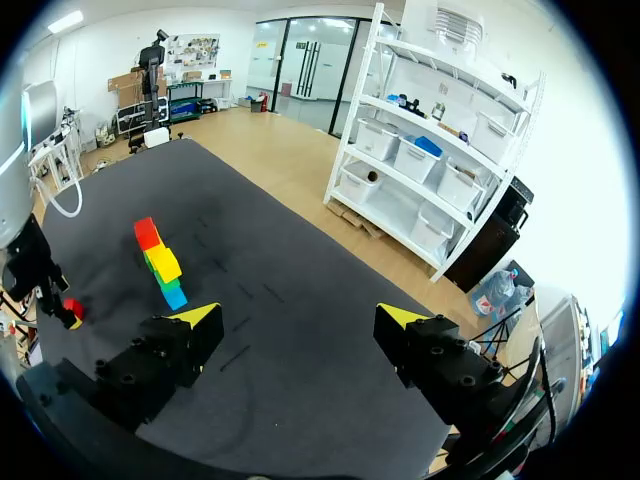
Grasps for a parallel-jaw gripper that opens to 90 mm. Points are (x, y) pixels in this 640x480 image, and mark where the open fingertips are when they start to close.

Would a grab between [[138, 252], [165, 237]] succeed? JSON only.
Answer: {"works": true}

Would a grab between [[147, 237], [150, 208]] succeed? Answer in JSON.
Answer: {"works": false, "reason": "finger_hits_object"}

